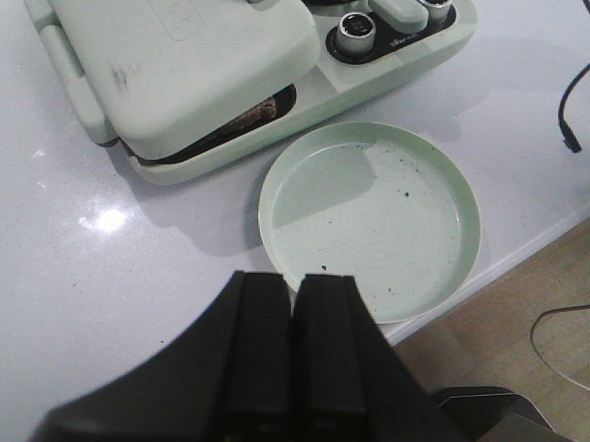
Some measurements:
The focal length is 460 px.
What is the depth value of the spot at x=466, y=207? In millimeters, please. approximately 399 mm
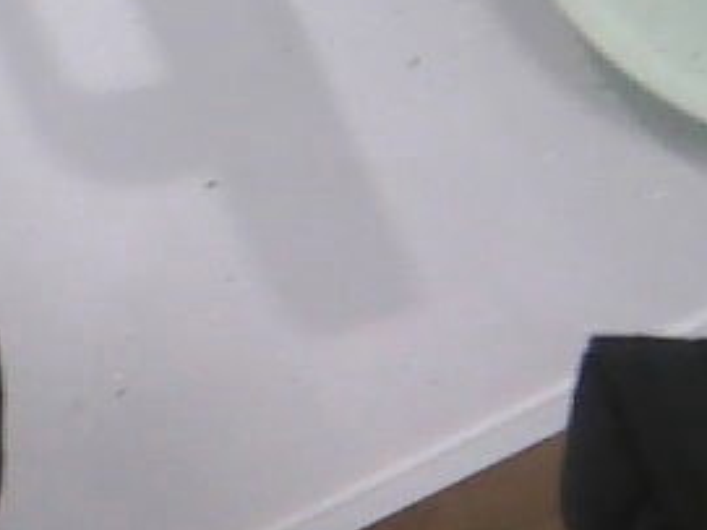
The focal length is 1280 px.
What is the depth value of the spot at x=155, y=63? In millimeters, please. approximately 343 mm
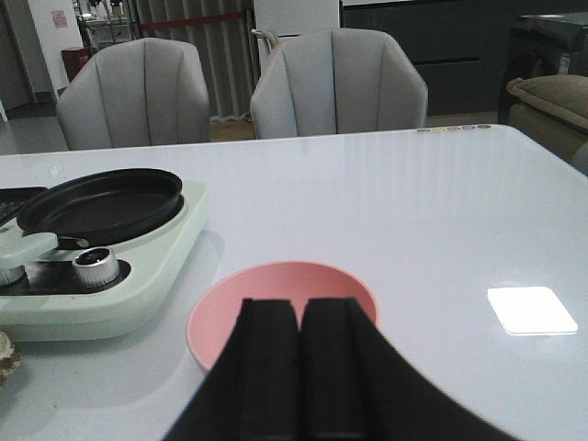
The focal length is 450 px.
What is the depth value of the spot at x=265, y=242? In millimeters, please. approximately 537 mm
